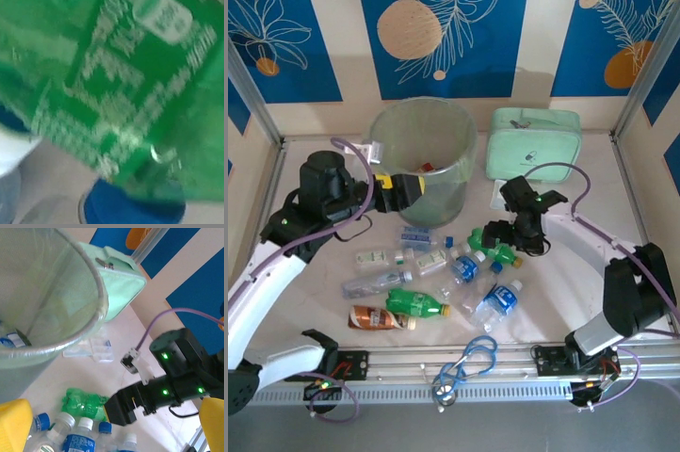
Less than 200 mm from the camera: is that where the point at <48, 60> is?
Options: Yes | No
Yes
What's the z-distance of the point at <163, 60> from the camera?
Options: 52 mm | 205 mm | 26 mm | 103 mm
103 mm
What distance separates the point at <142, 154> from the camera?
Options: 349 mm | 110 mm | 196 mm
110 mm
